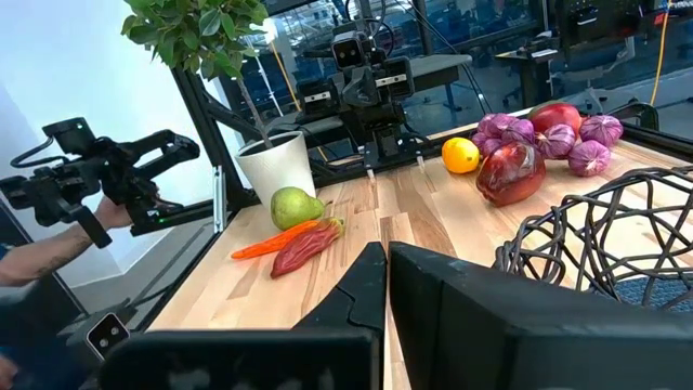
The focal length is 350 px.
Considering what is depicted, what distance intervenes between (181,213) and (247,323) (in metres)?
0.524

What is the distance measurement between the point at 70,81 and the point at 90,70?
158mm

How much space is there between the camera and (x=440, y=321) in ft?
0.206

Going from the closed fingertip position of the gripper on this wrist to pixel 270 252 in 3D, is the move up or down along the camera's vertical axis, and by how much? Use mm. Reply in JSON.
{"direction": "down", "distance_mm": 72}

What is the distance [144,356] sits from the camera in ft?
0.110

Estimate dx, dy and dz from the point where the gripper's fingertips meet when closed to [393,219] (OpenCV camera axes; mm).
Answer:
(51, 19, 425)

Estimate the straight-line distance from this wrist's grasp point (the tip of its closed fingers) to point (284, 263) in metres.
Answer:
0.385

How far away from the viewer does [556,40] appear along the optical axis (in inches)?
91.67

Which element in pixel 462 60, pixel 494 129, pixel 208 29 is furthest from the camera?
pixel 462 60

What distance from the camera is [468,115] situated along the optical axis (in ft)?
12.079

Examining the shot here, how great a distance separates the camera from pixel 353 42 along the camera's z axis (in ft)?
1.859

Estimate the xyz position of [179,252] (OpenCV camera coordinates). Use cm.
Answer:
(-33.9, 11.3, 67.5)

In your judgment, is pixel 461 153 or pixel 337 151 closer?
pixel 461 153

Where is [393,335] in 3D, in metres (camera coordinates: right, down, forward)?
(0.037, 0.130, 0.323)

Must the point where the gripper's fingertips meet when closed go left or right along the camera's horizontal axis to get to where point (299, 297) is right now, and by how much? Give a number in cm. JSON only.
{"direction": "left", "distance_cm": 7.6}

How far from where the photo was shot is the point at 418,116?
3.654 metres

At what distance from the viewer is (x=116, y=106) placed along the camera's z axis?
91.77 inches

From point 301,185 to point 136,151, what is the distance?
0.387m

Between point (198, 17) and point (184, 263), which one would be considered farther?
point (184, 263)

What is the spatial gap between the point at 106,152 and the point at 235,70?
37.2 cm

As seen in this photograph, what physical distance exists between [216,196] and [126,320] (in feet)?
1.067

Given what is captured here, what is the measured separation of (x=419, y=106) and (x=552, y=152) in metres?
3.262

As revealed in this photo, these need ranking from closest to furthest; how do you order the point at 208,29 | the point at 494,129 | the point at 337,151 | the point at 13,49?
the point at 208,29, the point at 494,129, the point at 337,151, the point at 13,49

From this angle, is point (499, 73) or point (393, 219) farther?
point (499, 73)

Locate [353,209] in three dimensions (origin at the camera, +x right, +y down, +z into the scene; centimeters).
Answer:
(0.0, 2.6, 61.2)

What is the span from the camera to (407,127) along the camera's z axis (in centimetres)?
78.6

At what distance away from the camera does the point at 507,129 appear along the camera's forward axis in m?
0.550
